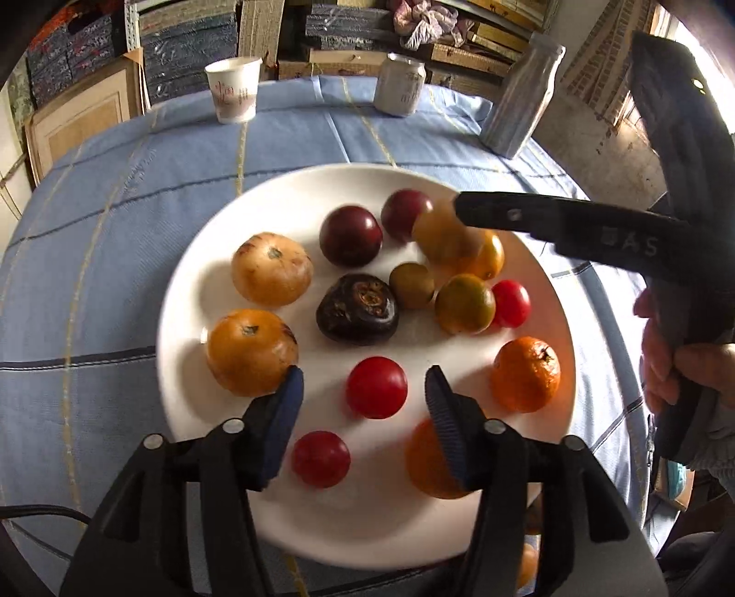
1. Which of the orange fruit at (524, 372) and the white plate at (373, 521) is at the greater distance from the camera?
orange fruit
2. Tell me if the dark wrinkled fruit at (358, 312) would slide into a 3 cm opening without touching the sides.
nope
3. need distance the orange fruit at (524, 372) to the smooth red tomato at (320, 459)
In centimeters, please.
11.2
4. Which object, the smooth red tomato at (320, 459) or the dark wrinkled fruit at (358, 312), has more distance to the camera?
dark wrinkled fruit
